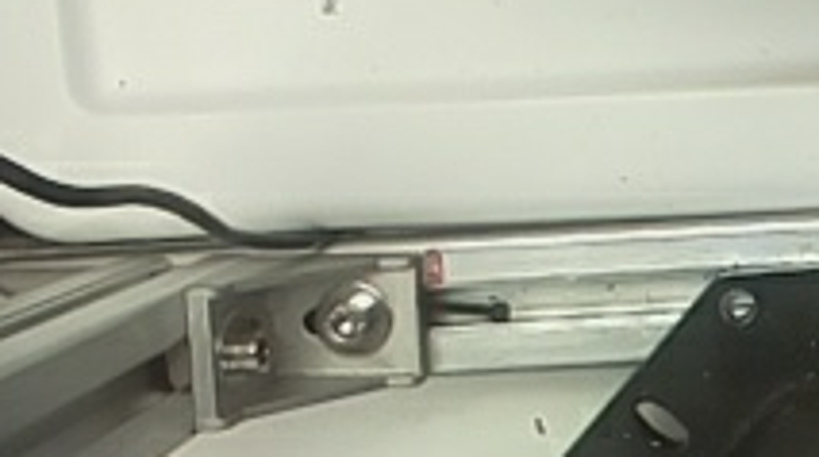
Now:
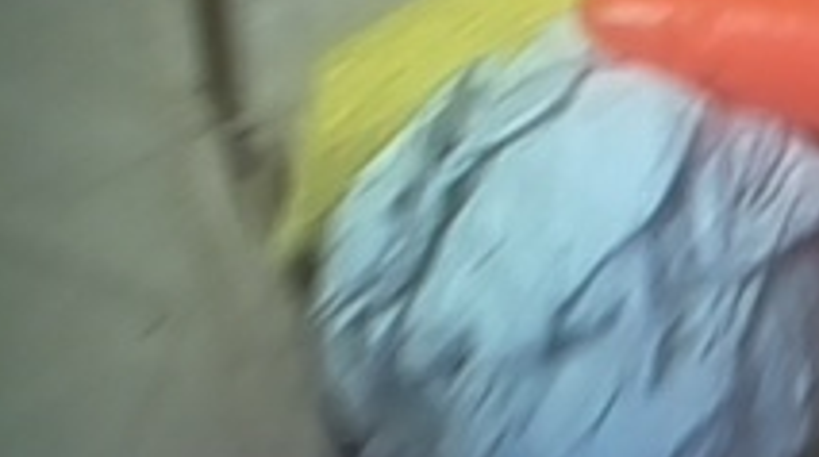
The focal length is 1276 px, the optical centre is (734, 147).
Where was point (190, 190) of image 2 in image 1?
out of view
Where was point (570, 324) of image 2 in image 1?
out of view
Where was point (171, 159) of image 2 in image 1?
out of view
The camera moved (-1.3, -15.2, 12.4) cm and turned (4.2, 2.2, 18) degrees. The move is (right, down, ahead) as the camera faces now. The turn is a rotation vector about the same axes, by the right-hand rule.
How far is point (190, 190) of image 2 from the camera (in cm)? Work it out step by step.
Match in image 1: out of view, so can't triangulate
Depth ≈ 13.9 cm
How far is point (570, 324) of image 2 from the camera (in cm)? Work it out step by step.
Match in image 1: out of view, so can't triangulate
Depth ≈ 10.4 cm
